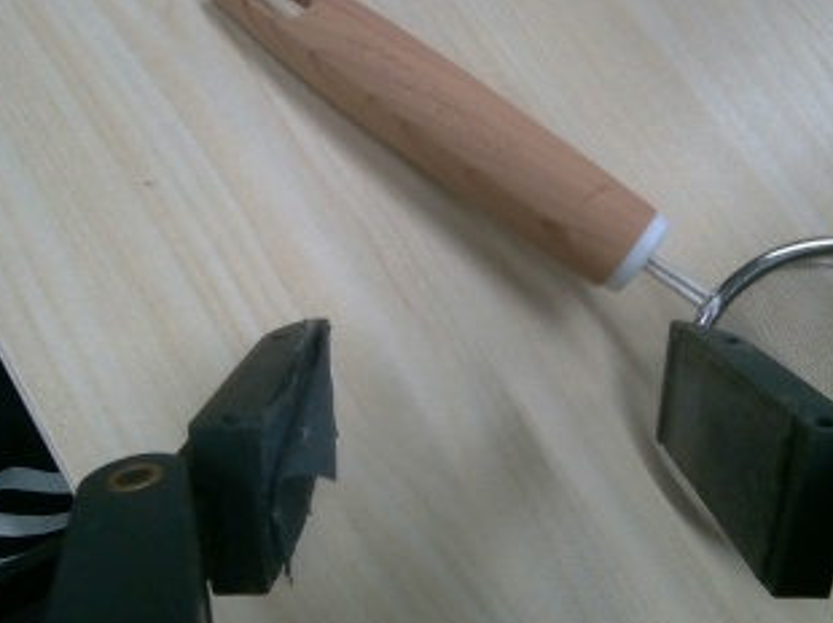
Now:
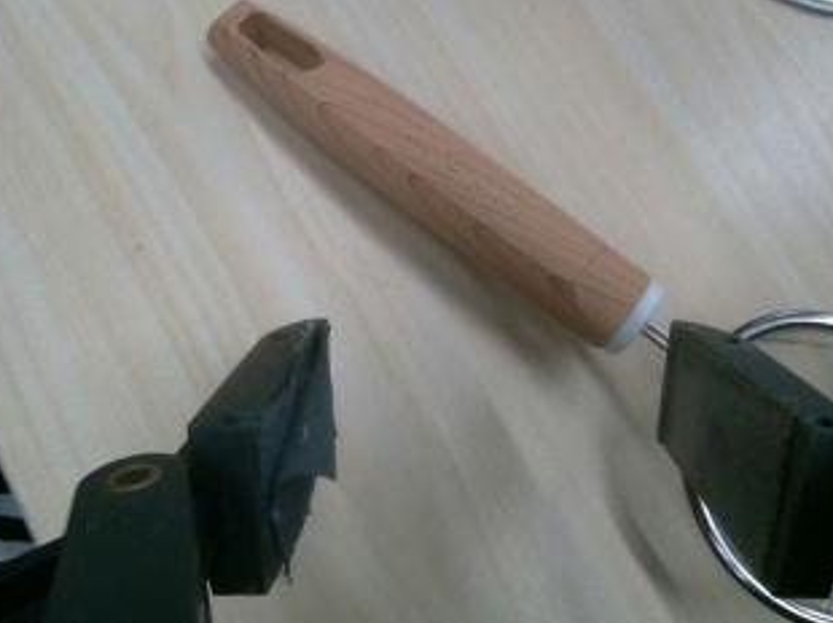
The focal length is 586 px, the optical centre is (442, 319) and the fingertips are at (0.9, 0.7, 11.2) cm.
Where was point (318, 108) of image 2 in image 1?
[309, 56]
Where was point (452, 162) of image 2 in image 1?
[443, 105]
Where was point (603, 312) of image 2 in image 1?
[599, 255]
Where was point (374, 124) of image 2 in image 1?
[364, 70]
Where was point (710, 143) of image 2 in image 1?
[712, 78]
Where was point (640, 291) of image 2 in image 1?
[641, 227]
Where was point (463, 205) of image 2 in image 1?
[454, 150]
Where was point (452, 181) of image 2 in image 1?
[442, 125]
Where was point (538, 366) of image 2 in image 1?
[541, 307]
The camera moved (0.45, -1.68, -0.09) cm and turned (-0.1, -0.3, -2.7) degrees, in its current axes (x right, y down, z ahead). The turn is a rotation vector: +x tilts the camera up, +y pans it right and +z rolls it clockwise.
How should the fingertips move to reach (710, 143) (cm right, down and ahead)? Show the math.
Same point in image 1: (712, 78)
Lens distortion: small
Corrected for the turn = (712, 78) rotated by (0.1, 0.3, 2.7) degrees = (727, 89)
Parallax in y = 89 - 143 = -54 px
Pixels from centre = 89 - 319 = -230 px
Depth = (focal length * move down - pixels from centre * move ahead) / parallax = (586 * (-1.68) - (-230) * (-0.09)) / (-54) = (-984.48 - 20.7) / (-54) = -1005.18 / (-54) = 18.6 cm
Right of the camera = (x - centre x) * depth / focal length = (710 - 442) * 18.6 / 586 = 8.5 cm
Down from the camera = (y - centre y) * depth / focal length = (143 - 319) * 18.6 / 586 = -5.6 cm
Offset = (right, down, depth) - fingertips = (8.5, -5.6, 18.6) - (0.9, 0.7, 11.2) = (7.6, -6.3, 7.4) cm
Would the fingertips close on that exact spot? no
